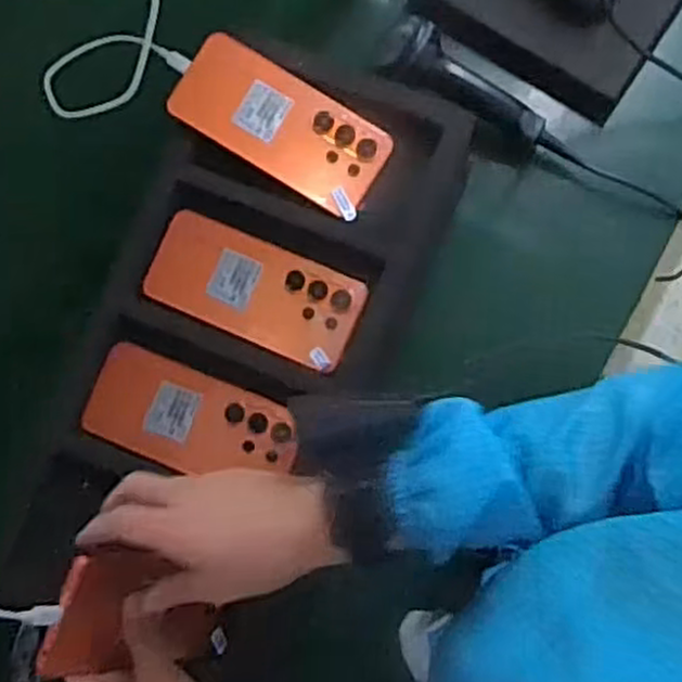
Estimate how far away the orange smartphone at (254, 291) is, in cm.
64.3
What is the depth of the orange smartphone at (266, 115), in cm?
64.2
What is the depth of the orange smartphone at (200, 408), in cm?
63.3
